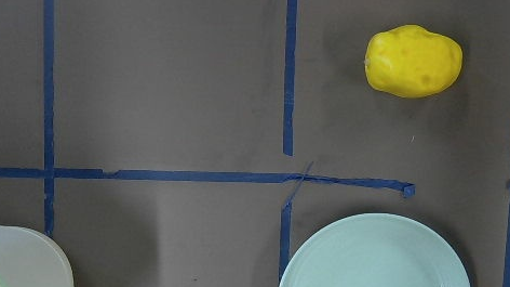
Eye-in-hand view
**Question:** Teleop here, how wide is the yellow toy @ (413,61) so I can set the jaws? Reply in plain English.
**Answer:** About 9.0 cm, judging by the image.

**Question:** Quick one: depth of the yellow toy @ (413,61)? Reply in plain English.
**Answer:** It's about 45.1 cm away.

